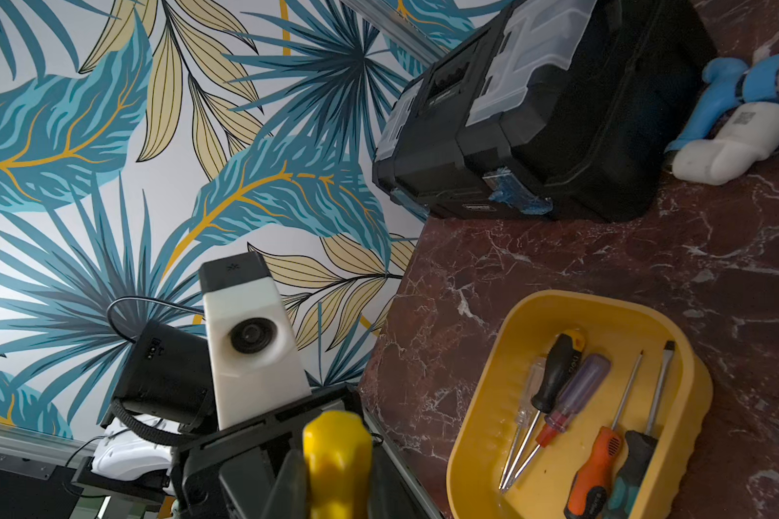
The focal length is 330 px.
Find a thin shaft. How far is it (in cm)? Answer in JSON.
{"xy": [643, 350], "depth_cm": 30.1}
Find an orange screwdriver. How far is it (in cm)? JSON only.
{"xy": [591, 485], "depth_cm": 28.3}
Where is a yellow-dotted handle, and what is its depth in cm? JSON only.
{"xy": [338, 440], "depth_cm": 7.7}
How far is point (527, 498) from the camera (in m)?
0.34
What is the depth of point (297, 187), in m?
0.71
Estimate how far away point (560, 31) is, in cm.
28.4
